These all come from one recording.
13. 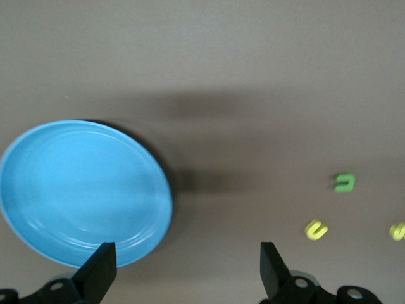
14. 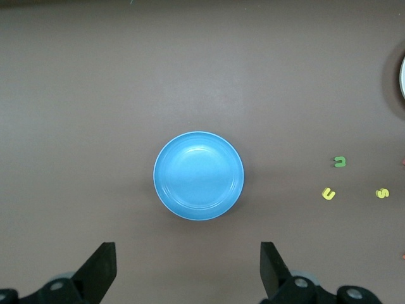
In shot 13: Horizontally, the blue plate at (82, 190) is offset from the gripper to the left.
